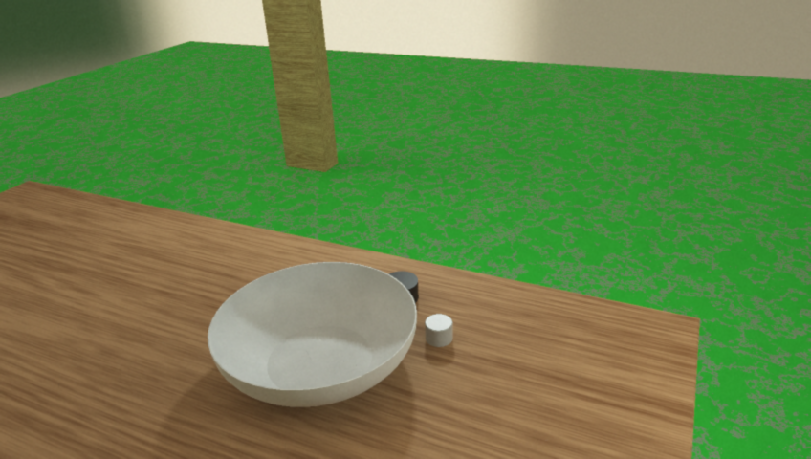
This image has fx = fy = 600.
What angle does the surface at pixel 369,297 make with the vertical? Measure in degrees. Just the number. 44
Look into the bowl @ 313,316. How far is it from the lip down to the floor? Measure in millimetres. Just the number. 61
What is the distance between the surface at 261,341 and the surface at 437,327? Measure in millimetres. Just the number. 212
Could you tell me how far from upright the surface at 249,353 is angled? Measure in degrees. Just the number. 57
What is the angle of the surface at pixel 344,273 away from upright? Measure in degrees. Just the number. 14
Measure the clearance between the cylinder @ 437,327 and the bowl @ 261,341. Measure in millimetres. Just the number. 23
